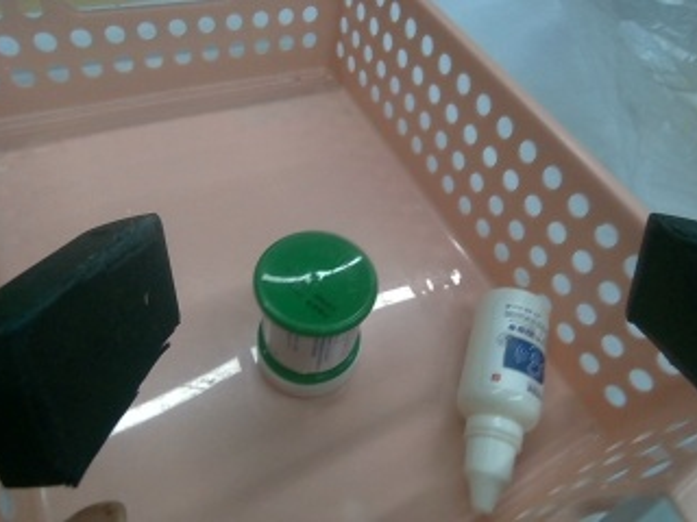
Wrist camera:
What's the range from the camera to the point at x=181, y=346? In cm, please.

19.1

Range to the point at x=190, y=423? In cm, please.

17.5

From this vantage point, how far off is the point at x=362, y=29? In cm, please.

26.0

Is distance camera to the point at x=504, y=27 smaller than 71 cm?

Yep

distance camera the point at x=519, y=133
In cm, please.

18.3

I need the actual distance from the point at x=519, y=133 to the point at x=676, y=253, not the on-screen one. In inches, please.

4.8

